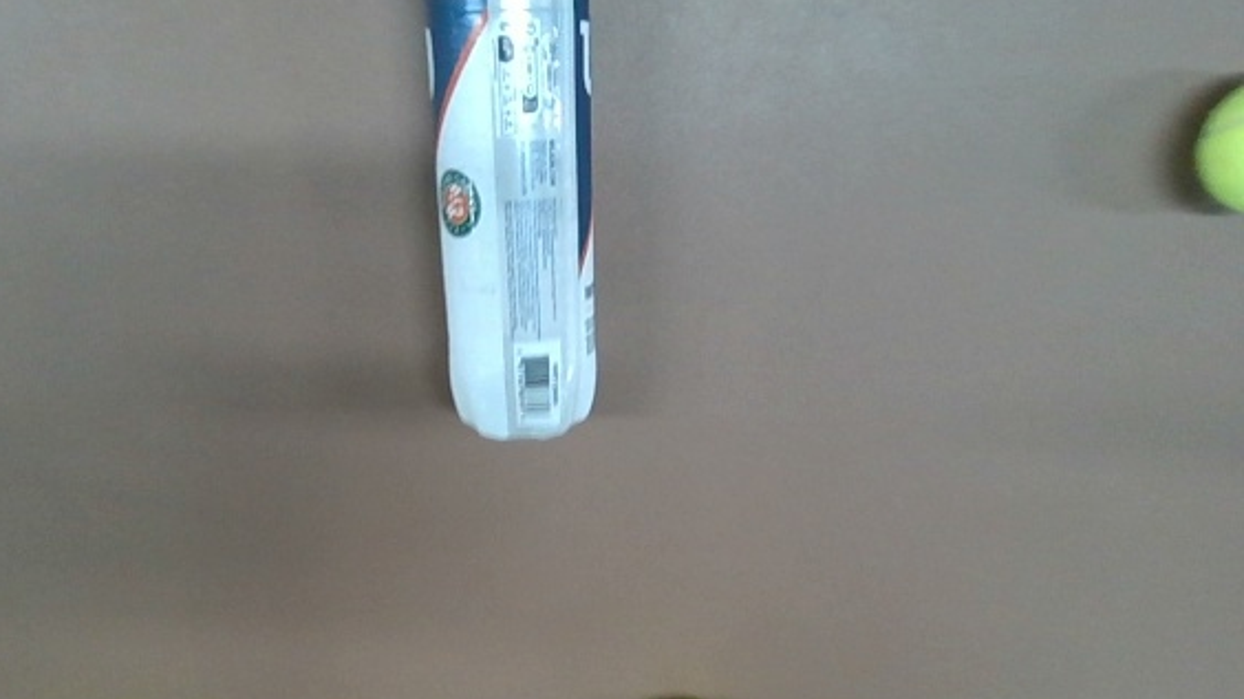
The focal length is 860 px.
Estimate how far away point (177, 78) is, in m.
0.422
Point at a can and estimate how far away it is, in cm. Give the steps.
Position in the image: (515, 197)
Opposite edges: (438, 206), (592, 200)
Span in pixels = √((592 − 438)² + (206 − 200)²) = 154 px
True span ≈ 7.1 cm
Depth = focal length × true span ÷ span in pixels = 860 × 7.1 ÷ 154 = 39.6 cm
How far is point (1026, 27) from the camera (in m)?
0.398
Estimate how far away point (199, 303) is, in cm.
46.7
